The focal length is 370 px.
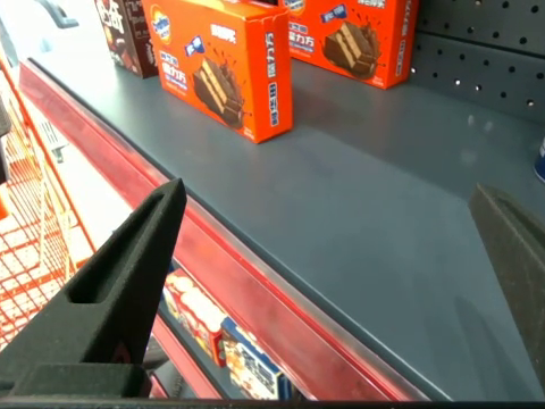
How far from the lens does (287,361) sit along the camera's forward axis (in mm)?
205

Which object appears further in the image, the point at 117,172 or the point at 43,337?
the point at 117,172

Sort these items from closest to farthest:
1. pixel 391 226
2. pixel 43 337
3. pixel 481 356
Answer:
pixel 43 337 < pixel 481 356 < pixel 391 226

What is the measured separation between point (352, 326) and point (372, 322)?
0.011 metres

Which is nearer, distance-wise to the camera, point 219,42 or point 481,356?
point 481,356

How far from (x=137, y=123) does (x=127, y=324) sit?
30.1 centimetres

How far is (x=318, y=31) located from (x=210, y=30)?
17.4 cm

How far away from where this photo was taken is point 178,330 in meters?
0.638

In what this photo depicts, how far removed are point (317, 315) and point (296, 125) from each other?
0.640ft

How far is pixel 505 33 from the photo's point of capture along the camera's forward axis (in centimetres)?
32.0

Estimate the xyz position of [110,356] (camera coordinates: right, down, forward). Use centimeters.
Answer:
(-3.2, 3.0, 7.7)

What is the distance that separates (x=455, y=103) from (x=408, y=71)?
0.067m

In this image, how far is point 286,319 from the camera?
0.660 ft

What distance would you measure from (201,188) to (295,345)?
13.0 cm

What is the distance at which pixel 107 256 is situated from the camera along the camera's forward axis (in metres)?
0.092

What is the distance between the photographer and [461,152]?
11.58 inches

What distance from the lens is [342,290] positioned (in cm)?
19.9

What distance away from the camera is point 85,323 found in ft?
0.245

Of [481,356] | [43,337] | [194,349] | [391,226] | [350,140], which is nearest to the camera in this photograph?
[43,337]

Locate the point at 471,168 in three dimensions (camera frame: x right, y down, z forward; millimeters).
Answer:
(154, -28, 277)

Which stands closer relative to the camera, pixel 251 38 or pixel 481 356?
pixel 481 356

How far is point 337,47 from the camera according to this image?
411mm

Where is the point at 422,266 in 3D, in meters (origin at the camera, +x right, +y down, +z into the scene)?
(0.086, 0.035, 0.208)
